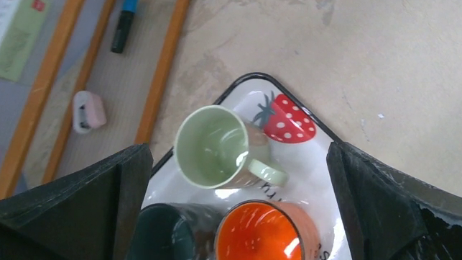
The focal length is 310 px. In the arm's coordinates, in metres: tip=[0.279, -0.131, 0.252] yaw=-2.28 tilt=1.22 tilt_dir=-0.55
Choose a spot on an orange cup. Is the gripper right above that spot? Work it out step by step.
Orange cup: pixel (268, 235)
Where the gripper would land: (326, 185)
Gap right in the image ≈ -0.067 m
Gap up in the image ≈ -0.054 m
Image right, in the arm's axes = (cos(yaw), sin(yaw)) = (cos(-2.28), sin(-2.28)) = (-0.651, -0.759)
Image up, in the arm's axes = (-sin(yaw), cos(yaw)) = (0.759, -0.651)
Move = gap right · image right + gap up · image up = -0.067 · (-0.651, -0.759) + (-0.054) · (0.759, -0.651) = (0.003, 0.086) m
New position = tip + move = (0.279, -0.131) + (0.003, 0.086) = (0.282, -0.045) m
Length of the move = √(0.003² + 0.086²) = 0.086 m
Lined up (within 0.02 m)? 0.086 ≥ 0.02, so no
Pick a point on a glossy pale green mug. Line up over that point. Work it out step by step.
Glossy pale green mug: pixel (221, 145)
Where the gripper would land: (326, 185)
Gap right in the image ≈ -0.127 m
Gap up in the image ≈ 0.051 m
Image right, in the arm's axes = (cos(yaw), sin(yaw)) = (cos(-2.28), sin(-2.28)) = (-0.651, -0.759)
Image up, in the arm's axes = (-sin(yaw), cos(yaw)) = (0.759, -0.651)
Move = gap right · image right + gap up · image up = -0.127 · (-0.651, -0.759) + 0.051 · (0.759, -0.651) = (0.121, 0.063) m
New position = tip + move = (0.279, -0.131) + (0.121, 0.063) = (0.400, -0.068) m
Length of the move = √(0.121² + 0.063²) = 0.136 m
Already lined up (within 0.02 m)? 0.136 ≥ 0.02, so no
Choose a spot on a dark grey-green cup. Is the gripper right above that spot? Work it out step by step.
Dark grey-green cup: pixel (172, 241)
Where the gripper would land: (326, 185)
Gap right in the image ≈ -0.191 m
Gap up in the image ≈ -0.064 m
Image right, in the arm's axes = (cos(yaw), sin(yaw)) = (cos(-2.28), sin(-2.28)) = (-0.651, -0.759)
Image up, in the arm's axes = (-sin(yaw), cos(yaw)) = (0.759, -0.651)
Move = gap right · image right + gap up · image up = -0.191 · (-0.651, -0.759) + (-0.064) · (0.759, -0.651) = (0.076, 0.187) m
New position = tip + move = (0.279, -0.131) + (0.076, 0.187) = (0.355, 0.056) m
Length of the move = √(0.076² + 0.187²) = 0.202 m
Lined up (within 0.02 m)? 0.202 ≥ 0.02, so no
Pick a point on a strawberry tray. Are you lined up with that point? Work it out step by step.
Strawberry tray: pixel (299, 140)
Where the gripper would land: (326, 185)
Gap right in the image ≈ -0.029 m
Gap up in the image ≈ 0.053 m
Image right, in the arm's axes = (cos(yaw), sin(yaw)) = (cos(-2.28), sin(-2.28)) = (-0.651, -0.759)
Image up, in the arm's axes = (-sin(yaw), cos(yaw)) = (0.759, -0.651)
Move = gap right · image right + gap up · image up = -0.029 · (-0.651, -0.759) + 0.053 · (0.759, -0.651) = (0.059, -0.012) m
New position = tip + move = (0.279, -0.131) + (0.059, -0.012) = (0.338, -0.143) m
Length of the move = √(0.059² + (-0.012)²) = 0.060 m
Lined up (within 0.02 m)? 0.060 ≥ 0.02, so no
